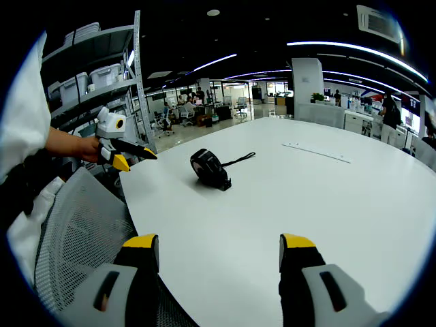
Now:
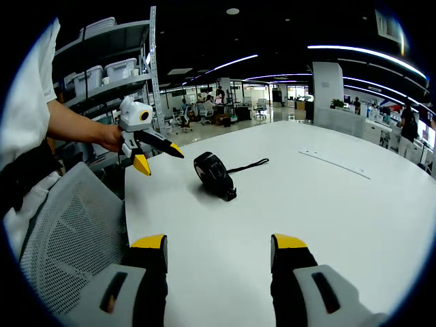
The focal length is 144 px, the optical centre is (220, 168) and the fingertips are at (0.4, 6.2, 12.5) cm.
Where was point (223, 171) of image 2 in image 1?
[218, 164]
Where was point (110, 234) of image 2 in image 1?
[119, 233]
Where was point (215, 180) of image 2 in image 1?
[212, 172]
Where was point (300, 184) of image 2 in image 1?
[286, 172]
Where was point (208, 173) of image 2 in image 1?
[206, 167]
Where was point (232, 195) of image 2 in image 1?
[228, 185]
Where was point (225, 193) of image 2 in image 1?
[221, 184]
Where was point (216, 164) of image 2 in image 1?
[211, 159]
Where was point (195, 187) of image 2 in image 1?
[192, 181]
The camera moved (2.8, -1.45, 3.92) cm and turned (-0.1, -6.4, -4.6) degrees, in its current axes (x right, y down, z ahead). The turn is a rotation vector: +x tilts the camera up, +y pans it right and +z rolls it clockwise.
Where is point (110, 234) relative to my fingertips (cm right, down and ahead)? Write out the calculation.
Same point in image 1: (119, 233)
Lens distortion: too large to triangulate
Depth ≈ 20.7 cm
Right of the camera ≈ -22.5 cm
Down from the camera ≈ 13.6 cm
From the fingertips = (right, down, depth) − fingertips = (-22.5, 13.6, 20.7) − (0.4, 6.2, 12.5) = (-22.9, 7.4, 8.2) cm
Between the fingers? no
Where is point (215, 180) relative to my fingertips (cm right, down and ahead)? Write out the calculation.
Same point in image 1: (212, 172)
Lens distortion: small
Corrected for the turn = (212, 172) rotated by (0.1, 6.4, 4.6) degrees = (228, 172)
Disparity in x = 228 − 215 = 13 px
Pixels from centre = 228 − 220 = 8 px
Depth = (focal length × move right − pixels from centre × move ahead) ÷ disparity = (144 × 2.8 − 8 × 3.92) ÷ 13 = (403.2 − 31.36) ÷ 13 = 371.84 ÷ 13 = 28.6 cm
Right of the camera = (x − centre x) × depth ÷ focal length = (215 − 220) × 28.6 ÷ 144 = -1.0 cm
Down from the camera = (y − centre y) × depth ÷ focal length = (180 − 168) × 28.6 ÷ 144 = 2.4 cm
From the fingertips = (right, down, depth) − fingertips = (-1.0, 2.4, 28.6) − (0.4, 6.2, 12.5) = (-1.4, -3.8, 16.1) cm
Between the fingers? no
